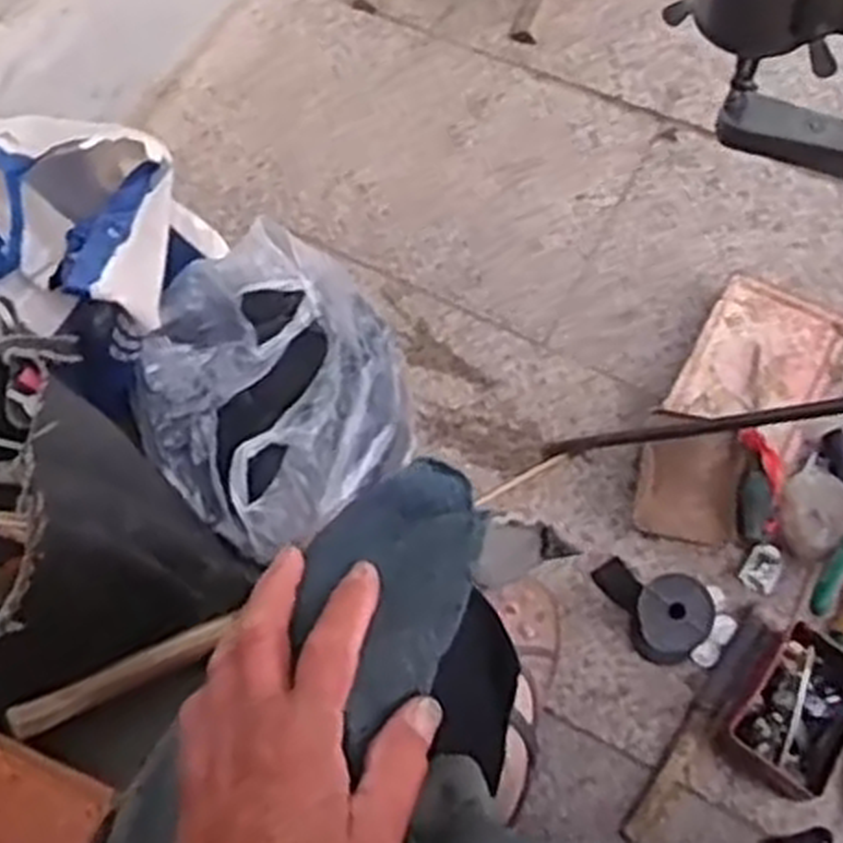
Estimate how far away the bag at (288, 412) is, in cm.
89.7
